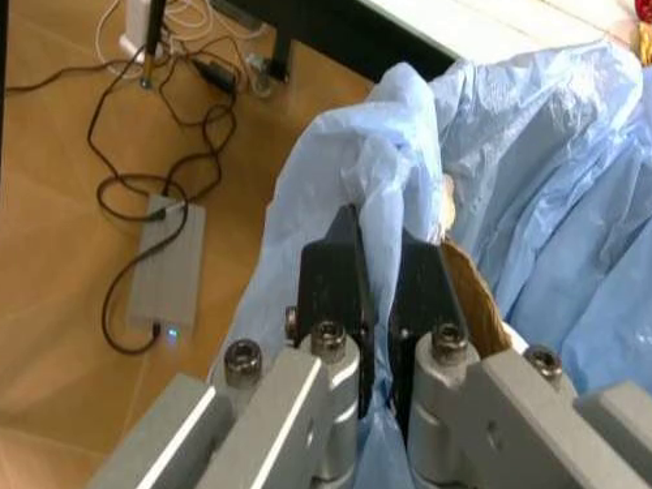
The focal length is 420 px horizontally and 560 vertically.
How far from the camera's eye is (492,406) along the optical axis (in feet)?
0.25

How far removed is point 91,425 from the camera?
0.79 metres

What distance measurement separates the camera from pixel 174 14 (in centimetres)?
141.4

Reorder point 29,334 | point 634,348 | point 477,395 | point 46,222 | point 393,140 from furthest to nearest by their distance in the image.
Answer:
point 46,222
point 29,334
point 634,348
point 393,140
point 477,395

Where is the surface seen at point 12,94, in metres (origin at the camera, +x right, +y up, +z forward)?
(-0.776, 0.278, 1.036)

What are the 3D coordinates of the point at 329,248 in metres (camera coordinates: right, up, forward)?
(0.001, -0.001, 0.112)

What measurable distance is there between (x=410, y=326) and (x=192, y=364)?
0.89 m

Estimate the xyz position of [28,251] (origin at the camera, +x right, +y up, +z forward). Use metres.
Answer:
(-0.626, -0.010, 0.886)

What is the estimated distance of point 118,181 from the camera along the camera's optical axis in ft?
3.43

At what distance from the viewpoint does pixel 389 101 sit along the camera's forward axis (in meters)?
0.15

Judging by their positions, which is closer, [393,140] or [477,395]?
[477,395]

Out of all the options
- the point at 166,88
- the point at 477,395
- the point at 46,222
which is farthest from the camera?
the point at 166,88

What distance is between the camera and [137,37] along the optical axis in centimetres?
121.8

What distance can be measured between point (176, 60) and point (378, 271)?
137.7 centimetres

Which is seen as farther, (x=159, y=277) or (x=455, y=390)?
(x=159, y=277)

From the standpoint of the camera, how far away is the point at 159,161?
1124 millimetres

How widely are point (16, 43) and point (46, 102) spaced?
0.562ft

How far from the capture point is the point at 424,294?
10.3 centimetres

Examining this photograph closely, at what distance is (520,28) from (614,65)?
18.3cm

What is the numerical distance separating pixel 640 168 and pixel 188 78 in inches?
51.28

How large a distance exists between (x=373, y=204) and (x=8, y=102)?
1.23 metres

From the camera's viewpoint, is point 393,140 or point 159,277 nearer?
point 393,140

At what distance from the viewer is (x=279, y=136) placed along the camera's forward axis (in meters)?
1.36
